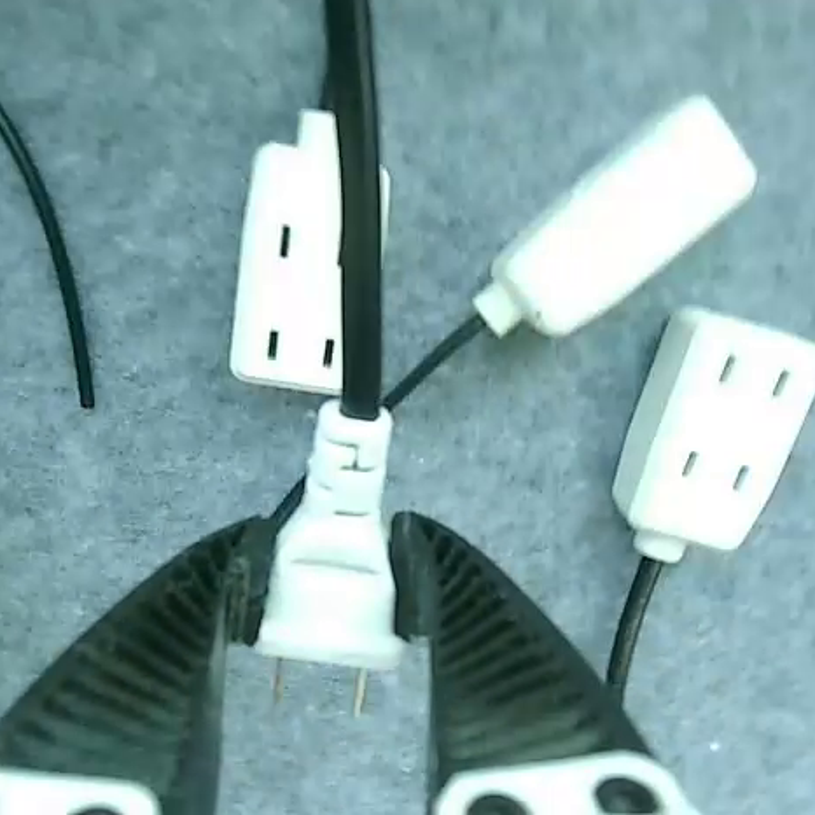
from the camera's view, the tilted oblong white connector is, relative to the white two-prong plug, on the right.
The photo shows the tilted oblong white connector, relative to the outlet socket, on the right.
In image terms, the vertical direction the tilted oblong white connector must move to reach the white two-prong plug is down.
